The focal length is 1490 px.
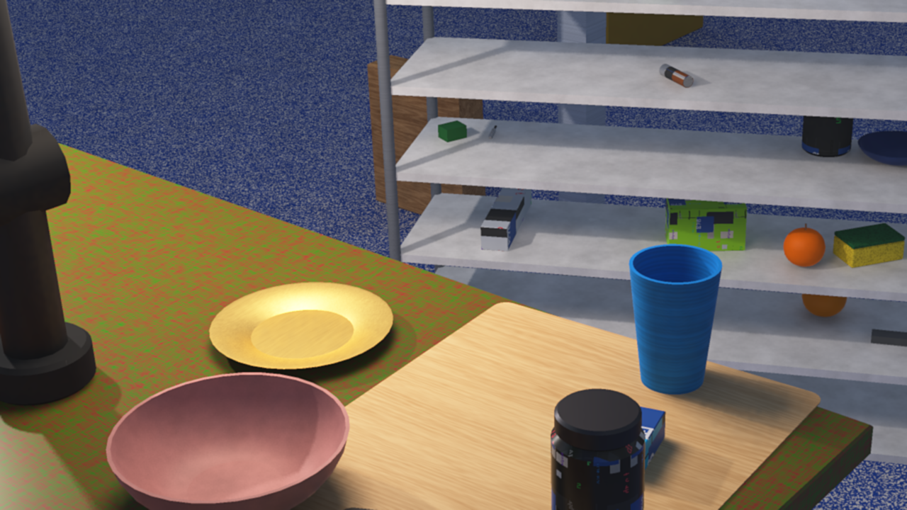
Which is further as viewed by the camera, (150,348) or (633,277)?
(150,348)

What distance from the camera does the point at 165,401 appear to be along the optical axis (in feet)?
3.740

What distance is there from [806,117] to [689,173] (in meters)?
0.205

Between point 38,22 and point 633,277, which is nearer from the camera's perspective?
point 633,277

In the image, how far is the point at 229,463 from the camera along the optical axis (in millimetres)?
1132

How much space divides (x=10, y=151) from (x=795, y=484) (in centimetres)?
65.0

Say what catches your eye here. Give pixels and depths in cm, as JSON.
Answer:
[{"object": "jar", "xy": [597, 452], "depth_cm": 92.8}, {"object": "cup", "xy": [674, 314], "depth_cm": 116.6}]

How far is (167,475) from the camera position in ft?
3.647

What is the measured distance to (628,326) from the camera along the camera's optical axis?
2378 millimetres

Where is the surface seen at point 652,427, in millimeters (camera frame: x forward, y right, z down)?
(1118, 150, 130)

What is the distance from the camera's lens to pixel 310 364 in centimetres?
124.9

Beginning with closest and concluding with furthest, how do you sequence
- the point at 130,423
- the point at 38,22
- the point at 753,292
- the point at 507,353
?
the point at 130,423, the point at 507,353, the point at 753,292, the point at 38,22

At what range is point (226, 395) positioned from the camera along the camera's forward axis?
1160mm

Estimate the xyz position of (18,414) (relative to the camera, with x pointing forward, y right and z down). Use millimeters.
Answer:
(1219, -358, 131)

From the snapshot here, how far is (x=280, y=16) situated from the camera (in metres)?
4.600

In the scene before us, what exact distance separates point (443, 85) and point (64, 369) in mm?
1084

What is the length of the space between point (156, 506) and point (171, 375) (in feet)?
0.854

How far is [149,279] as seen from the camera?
56.69 inches
